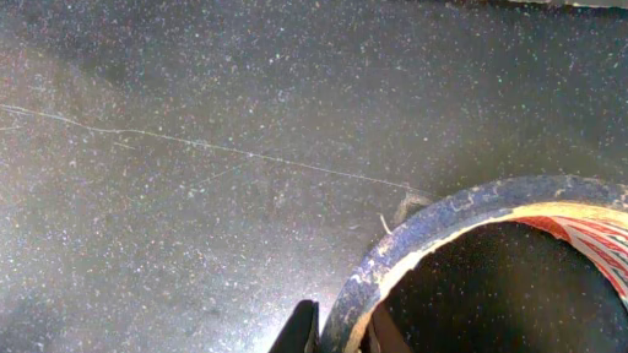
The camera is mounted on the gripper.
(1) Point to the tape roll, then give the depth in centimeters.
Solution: column 487, row 208, 7.8 cm
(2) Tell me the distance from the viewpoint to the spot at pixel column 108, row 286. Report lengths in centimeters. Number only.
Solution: 16.3
